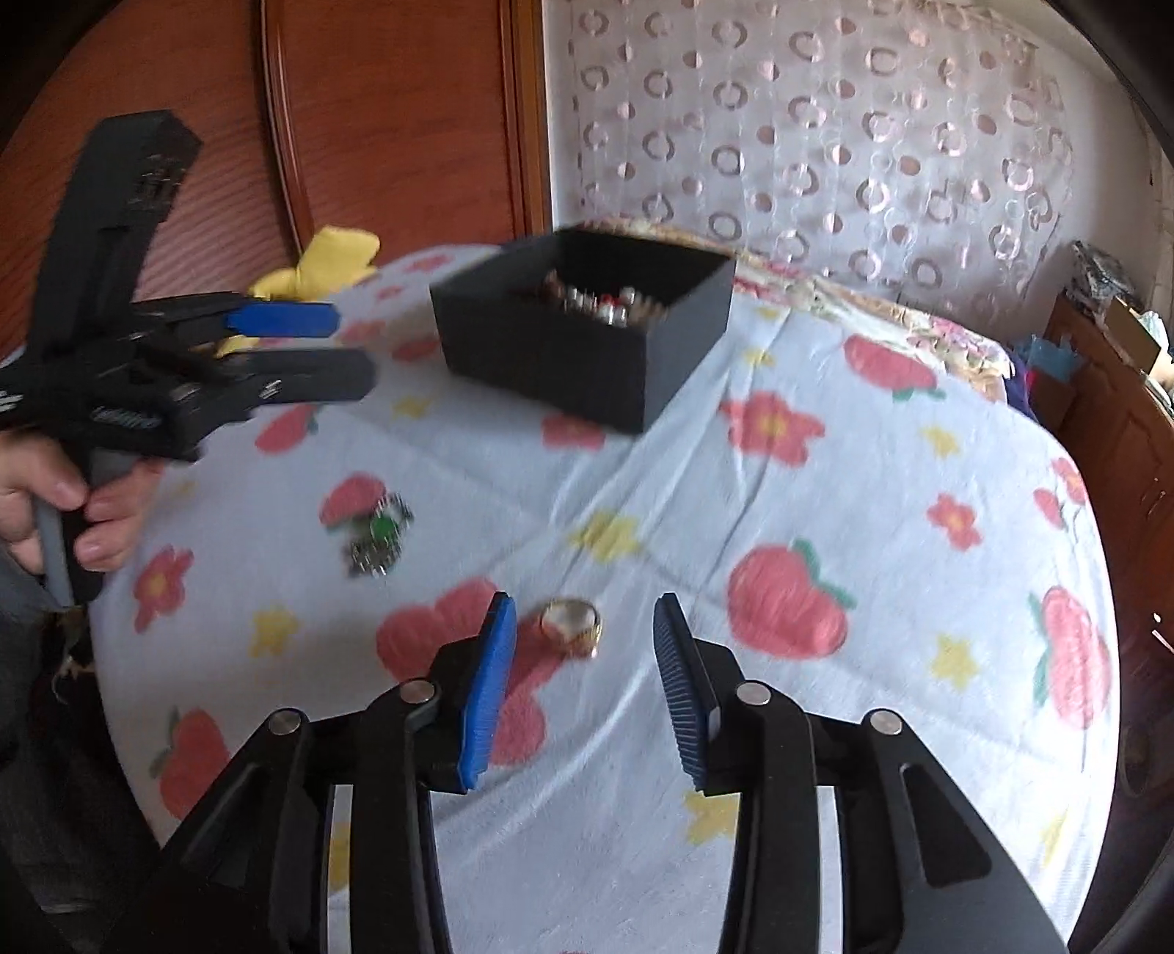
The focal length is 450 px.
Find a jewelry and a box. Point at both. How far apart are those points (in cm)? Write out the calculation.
Jewelry: at (572, 624), depth ~ 14.4 cm
Box: at (601, 372), depth ~ 19.1 cm
Offset across the image ~ 9.6 cm
Depth offset = 19.1 - 14.4 = 4.7 cm
Distance = sqrt(offset across the image**2 + depth offset**2) = sqrt(9.6**2 + 4.7**2) = 10.7 cm
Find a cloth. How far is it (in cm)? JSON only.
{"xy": [882, 534], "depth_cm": 16.3}
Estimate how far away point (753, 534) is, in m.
0.168
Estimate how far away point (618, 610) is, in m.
0.149
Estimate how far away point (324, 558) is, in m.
0.166
